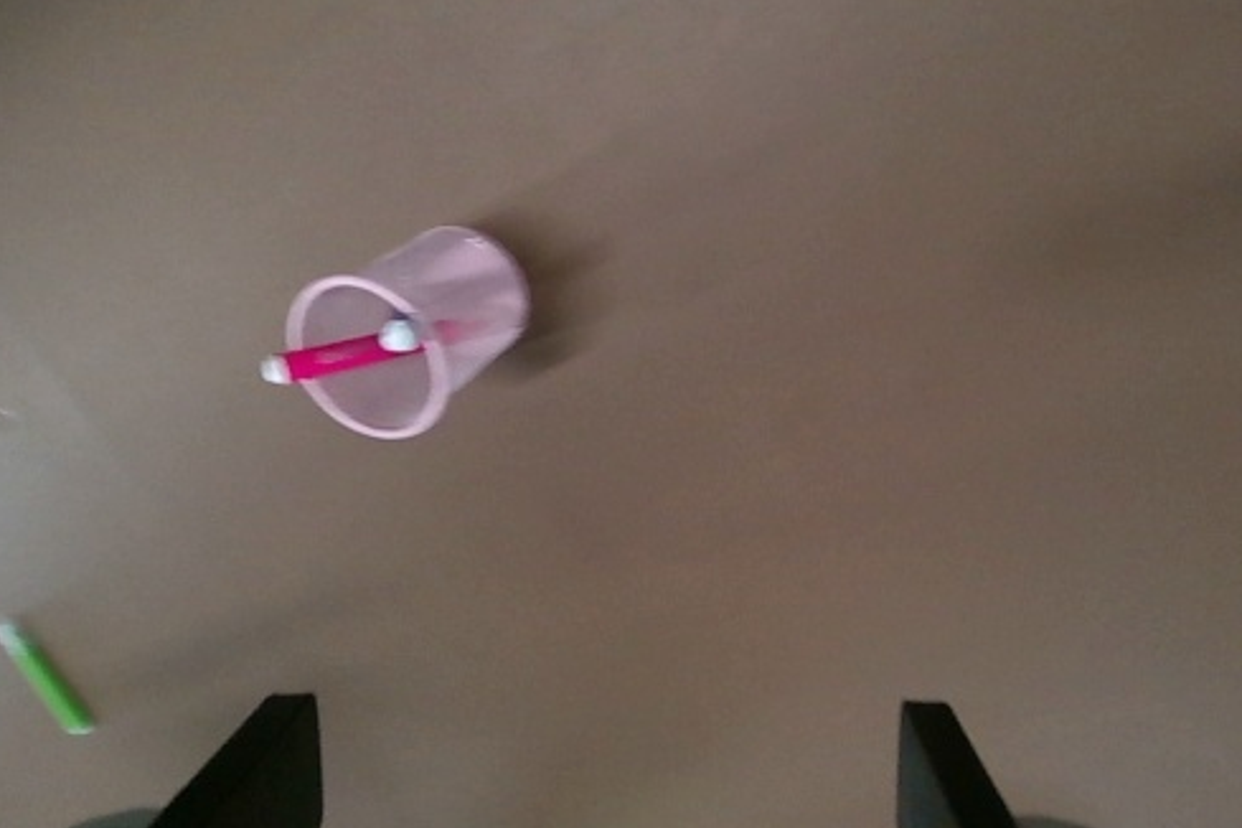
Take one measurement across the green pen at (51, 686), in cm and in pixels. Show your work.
Real size ≈ 13.6 cm
Opposite edges: (3, 620), (86, 733)
Apparent size = √((86 - 3)² + (733 - 620)²) = 140 px
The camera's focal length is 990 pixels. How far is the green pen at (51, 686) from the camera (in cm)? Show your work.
Depth = focal length · real size / apparent size = 990 · 13.6 / 140 = 96.2 cm
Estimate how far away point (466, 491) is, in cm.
65.6
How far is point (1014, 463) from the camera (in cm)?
51.7
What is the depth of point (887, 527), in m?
0.560
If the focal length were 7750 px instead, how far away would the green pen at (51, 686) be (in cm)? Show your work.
Depth = focal length · real size / apparent size = 7750 · 13.6 / 140 = 752.9 cm
